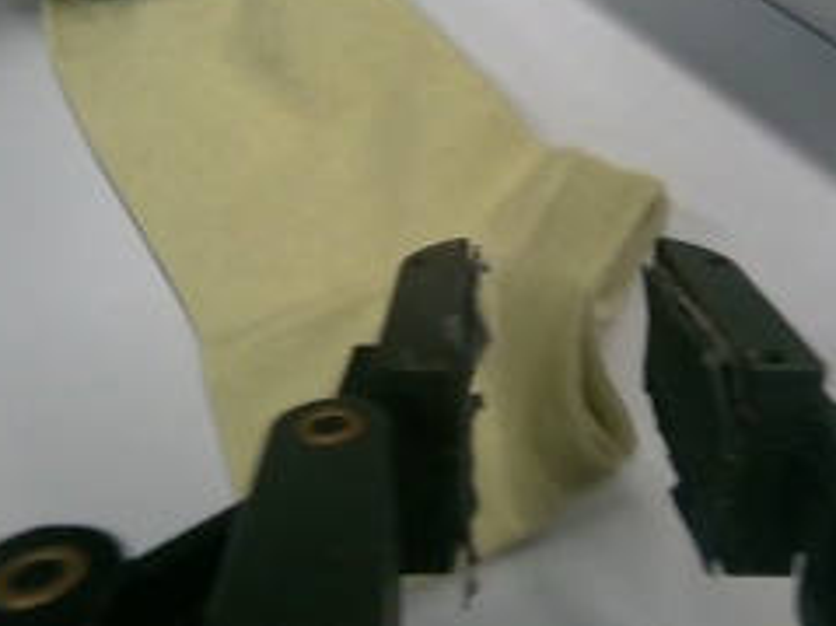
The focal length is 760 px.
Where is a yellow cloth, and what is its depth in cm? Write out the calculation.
Location: (309, 145)
Endpoints: (210, 391), (461, 59)
Size in pixels = √((461 − 210)² + (391 − 59)²) = 416 px
Real size ≈ 9.3 cm
Depth = focal length × real size ÷ size in pixels = 760 × 9.3 ÷ 416 = 17.0 cm
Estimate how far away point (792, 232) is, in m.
0.16
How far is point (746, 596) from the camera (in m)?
0.13
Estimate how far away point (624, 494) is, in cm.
12.7
